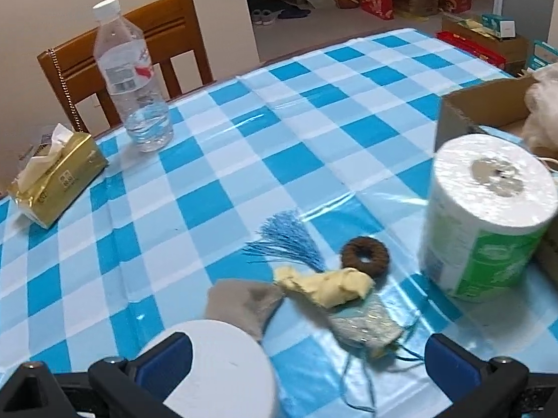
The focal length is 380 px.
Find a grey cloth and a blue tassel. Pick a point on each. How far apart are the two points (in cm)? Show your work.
Grey cloth: at (244, 304), depth ~ 27.7 cm
Blue tassel: at (286, 240), depth ~ 35.7 cm
Difference across the image ~ 5.6 cm
Depth difference = 35.7 - 27.7 = 8.0 cm
Distance = sqrt(difference across the image**2 + depth difference**2) = sqrt(5.6**2 + 8.0**2) = 9.8 cm
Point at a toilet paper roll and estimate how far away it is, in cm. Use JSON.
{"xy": [492, 204], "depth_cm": 23.0}
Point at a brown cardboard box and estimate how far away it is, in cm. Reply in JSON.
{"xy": [495, 102], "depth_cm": 38.4}
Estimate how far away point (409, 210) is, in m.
0.36
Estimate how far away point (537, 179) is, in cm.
24.1
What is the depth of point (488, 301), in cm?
29.3
